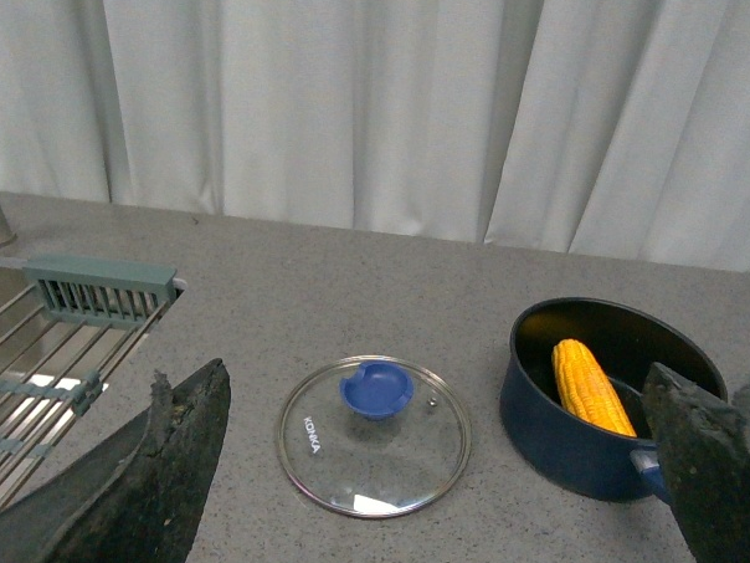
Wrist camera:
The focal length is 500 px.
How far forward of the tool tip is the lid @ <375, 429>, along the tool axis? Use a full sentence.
The gripper's remaining advance to be level with the lid @ <375, 429> is 23.9 cm.

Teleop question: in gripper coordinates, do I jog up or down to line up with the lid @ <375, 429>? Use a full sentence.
In the gripper's frame, the vertical direction toward the lid @ <375, 429> is down.

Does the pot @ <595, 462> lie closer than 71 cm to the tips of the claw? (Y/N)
Y

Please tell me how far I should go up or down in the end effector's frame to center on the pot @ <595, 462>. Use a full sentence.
For the arm to point straight at the pot @ <595, 462>, its up/down shift in the gripper's own frame is 23.0 cm down.

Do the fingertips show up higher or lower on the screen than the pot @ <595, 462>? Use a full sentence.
In the photo, the fingertips appear higher than the pot @ <595, 462>.

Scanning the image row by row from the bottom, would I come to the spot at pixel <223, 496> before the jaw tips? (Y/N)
Y.

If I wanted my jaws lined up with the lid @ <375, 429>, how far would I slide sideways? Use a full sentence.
For the fingers to line up with the lid @ <375, 429>, the hand should shift 2.0 cm to the left.

